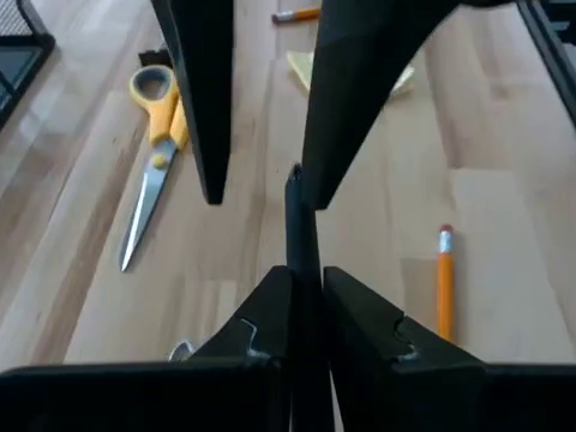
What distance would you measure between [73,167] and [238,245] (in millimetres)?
144

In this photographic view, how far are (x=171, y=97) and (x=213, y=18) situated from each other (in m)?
0.26

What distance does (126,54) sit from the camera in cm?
35.9

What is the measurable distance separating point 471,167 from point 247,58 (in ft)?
0.69

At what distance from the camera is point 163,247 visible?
0.24 meters

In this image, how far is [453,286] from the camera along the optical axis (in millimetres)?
219

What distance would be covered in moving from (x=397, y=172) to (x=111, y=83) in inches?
10.03

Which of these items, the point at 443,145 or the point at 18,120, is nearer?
the point at 443,145

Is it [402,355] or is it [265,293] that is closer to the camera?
[402,355]

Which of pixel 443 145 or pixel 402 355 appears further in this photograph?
pixel 443 145

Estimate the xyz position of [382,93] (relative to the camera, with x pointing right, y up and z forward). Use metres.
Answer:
(0.018, 0.024, 0.077)

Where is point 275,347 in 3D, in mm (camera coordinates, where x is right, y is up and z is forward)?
(-2, -21, 62)

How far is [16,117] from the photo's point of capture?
317mm

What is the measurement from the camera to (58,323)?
0.708 ft

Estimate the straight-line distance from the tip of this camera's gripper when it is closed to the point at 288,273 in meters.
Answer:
0.01

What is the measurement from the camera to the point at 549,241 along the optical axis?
236mm

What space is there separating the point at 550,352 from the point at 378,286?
0.300 feet

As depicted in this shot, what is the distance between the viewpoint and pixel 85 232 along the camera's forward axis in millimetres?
250

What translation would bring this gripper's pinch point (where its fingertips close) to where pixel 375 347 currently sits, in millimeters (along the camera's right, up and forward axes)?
(6, -2, -45)

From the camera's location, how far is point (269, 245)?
24.1cm

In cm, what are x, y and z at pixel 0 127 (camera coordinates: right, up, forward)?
(-23.1, 7.1, 30.5)

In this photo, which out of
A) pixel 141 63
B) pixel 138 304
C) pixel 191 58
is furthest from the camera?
pixel 141 63

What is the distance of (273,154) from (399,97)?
0.379ft

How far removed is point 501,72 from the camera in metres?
0.33

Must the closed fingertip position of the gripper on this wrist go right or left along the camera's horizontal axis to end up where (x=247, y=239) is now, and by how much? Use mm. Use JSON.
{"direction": "left", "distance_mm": 33}

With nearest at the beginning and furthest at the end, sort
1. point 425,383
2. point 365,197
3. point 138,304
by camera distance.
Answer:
point 425,383 → point 138,304 → point 365,197

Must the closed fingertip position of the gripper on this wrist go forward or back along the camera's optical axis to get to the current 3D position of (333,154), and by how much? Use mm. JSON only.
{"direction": "back", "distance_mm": 22}
